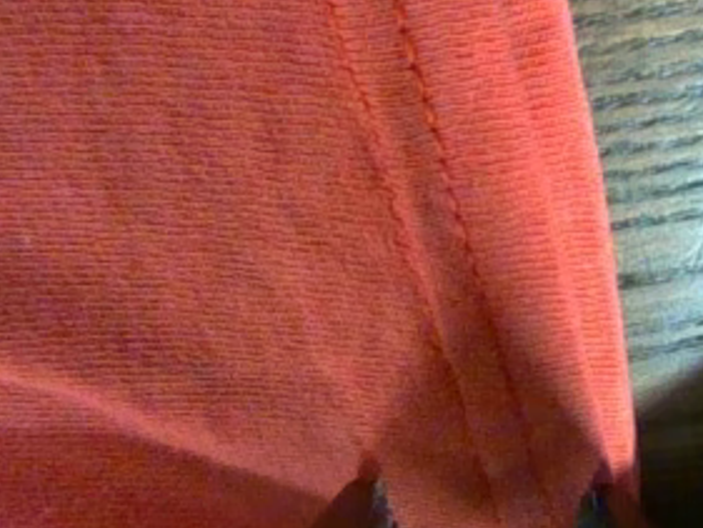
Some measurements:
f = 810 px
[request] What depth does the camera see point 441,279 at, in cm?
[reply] 8 cm
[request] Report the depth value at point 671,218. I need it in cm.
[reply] 8 cm
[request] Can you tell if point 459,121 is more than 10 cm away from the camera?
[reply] Nope
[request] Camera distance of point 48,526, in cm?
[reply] 11 cm
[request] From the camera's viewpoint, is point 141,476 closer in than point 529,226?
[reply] Nope
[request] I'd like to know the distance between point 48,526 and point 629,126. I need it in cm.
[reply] 9 cm
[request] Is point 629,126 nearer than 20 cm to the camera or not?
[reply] Yep
